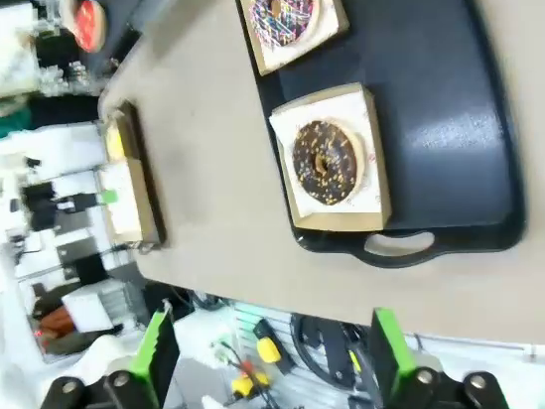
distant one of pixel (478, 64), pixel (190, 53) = pixel (190, 53)
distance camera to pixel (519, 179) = 24.4cm
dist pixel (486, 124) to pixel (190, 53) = 50.6cm
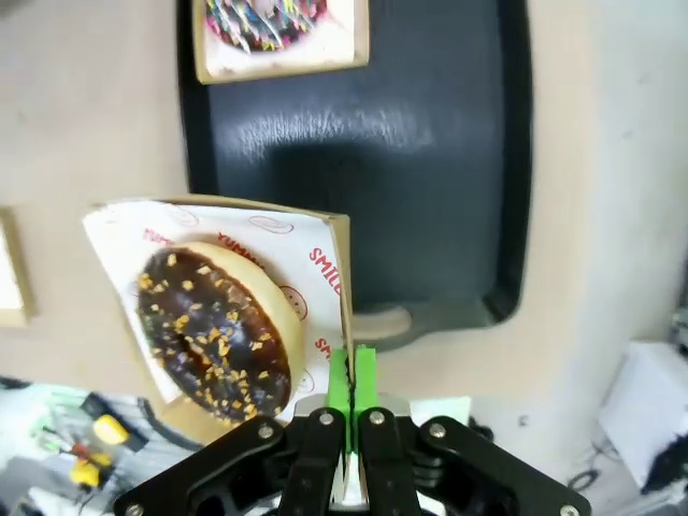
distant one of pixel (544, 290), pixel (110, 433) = pixel (110, 433)
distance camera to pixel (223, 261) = 13.5cm
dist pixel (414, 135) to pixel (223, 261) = 22.7cm
